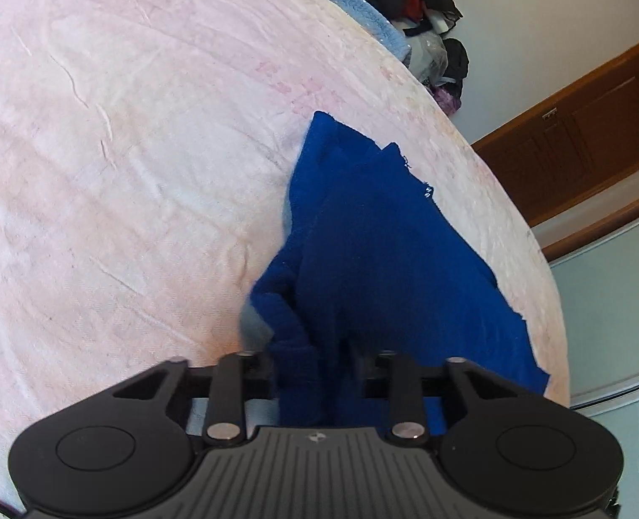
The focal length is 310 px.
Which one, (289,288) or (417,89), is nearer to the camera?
(289,288)

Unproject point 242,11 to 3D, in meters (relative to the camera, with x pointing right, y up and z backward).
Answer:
(-0.082, 0.268, -0.253)

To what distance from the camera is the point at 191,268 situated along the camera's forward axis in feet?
0.468

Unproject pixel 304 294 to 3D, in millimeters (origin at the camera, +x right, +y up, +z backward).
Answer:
(-8, -18, -160)

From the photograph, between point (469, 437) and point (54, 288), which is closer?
point (469, 437)

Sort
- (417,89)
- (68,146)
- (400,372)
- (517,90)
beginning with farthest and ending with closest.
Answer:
(517,90)
(417,89)
(68,146)
(400,372)

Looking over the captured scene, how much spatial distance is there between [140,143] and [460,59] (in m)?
2.148

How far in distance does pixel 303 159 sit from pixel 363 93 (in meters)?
0.194

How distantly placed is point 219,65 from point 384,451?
25.9 centimetres

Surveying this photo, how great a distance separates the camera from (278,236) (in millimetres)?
184

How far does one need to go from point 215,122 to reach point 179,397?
0.169m

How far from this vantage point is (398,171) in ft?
0.932

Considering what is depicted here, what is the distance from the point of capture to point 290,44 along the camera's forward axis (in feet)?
0.924

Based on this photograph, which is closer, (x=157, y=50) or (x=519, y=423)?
(x=519, y=423)

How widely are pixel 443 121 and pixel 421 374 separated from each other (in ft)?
1.932

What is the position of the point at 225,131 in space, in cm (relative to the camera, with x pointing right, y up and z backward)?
(-6.1, 8.3, -18.5)

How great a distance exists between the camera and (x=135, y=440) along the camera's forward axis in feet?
0.162

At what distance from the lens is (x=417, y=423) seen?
61 millimetres

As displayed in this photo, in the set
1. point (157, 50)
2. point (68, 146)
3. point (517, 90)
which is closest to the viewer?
point (68, 146)

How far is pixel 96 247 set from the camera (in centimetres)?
11.5

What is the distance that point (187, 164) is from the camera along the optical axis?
15.9 cm

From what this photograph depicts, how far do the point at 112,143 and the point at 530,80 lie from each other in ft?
8.120

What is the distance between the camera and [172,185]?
5.90 inches
